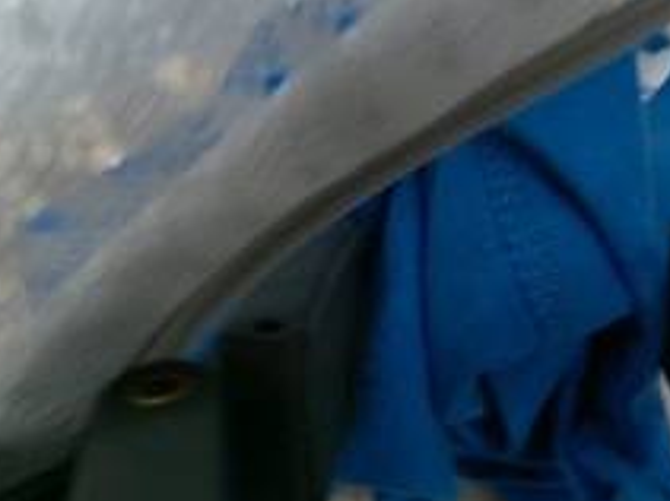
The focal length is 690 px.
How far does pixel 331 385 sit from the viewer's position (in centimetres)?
8.4

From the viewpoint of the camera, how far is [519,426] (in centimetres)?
9.4

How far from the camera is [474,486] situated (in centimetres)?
10.9

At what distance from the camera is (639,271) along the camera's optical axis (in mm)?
92

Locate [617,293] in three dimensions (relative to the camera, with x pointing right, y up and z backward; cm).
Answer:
(4.0, -0.6, -9.2)

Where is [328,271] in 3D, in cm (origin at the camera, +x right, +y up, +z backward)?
(0.0, -0.3, -8.9)

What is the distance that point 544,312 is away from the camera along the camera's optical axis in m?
0.09

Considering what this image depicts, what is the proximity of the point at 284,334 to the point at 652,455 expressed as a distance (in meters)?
0.06

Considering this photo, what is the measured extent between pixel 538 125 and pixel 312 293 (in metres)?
0.04

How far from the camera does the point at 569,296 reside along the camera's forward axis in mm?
92

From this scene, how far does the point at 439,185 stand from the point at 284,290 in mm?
27

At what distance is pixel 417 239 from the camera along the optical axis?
3.81 inches

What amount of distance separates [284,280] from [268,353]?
1.5 centimetres

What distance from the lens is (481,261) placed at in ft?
0.31

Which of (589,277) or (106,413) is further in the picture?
(589,277)

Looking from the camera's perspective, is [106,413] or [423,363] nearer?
[106,413]

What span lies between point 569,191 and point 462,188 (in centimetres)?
1.6

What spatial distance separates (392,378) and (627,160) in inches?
1.83

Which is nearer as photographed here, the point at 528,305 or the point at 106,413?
the point at 106,413

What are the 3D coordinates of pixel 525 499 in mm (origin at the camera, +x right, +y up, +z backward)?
(29, -39, -103)

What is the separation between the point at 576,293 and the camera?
0.09 metres
